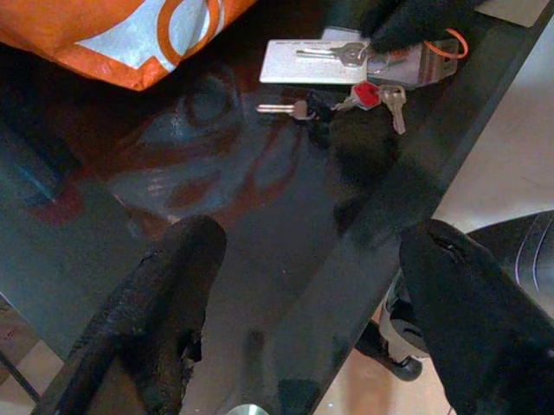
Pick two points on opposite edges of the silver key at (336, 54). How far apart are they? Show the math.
True size ≈ 5.3 cm
Edges: (296, 54), (367, 54)
Size in the image = 367 - 296 = 71 px
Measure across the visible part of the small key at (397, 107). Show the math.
True size ≈ 3.5 cm
Edges: (390, 84), (405, 131)
Size in the image = √((405 - 390)² + (131 - 84)²) = 49 px
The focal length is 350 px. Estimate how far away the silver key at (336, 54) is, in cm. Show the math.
Depth = focal length × true size / size in the image = 350 × 5.3 / 71 = 26.1 cm
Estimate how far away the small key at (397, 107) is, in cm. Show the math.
Depth = focal length × true size / size in the image = 350 × 3.5 / 49 = 25.0 cm
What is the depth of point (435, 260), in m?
0.081
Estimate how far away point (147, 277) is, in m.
0.068
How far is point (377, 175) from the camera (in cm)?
23.6
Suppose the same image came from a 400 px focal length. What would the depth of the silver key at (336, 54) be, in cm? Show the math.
Depth = focal length × true size / size in the image = 400 × 5.3 / 71 = 29.9 cm
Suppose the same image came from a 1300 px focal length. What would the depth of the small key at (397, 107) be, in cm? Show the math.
Depth = focal length × true size / size in the image = 1300 × 3.5 / 49 = 92.9 cm
